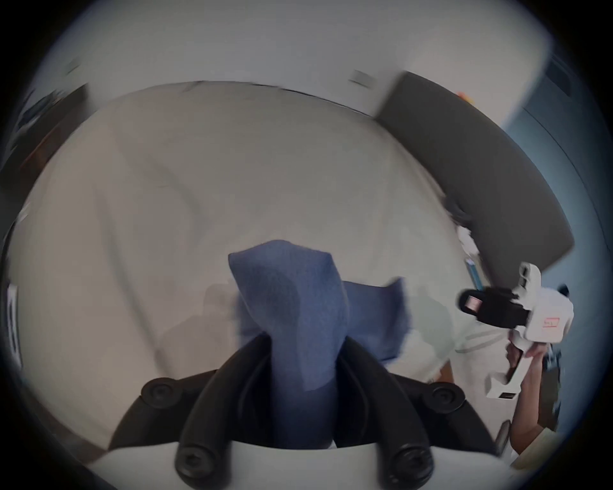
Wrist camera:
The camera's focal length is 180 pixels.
i need the depth for point (324, 158)
Measure in mm. A rough figure will do. Answer in JSON. -> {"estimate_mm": 544}
i need the depth for point (162, 298)
Measure in mm. A rough figure will do. Answer in JSON. -> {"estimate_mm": 203}
i need the depth for point (418, 355)
Measure in mm. A rough figure will do. Answer in JSON. -> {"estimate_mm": 289}
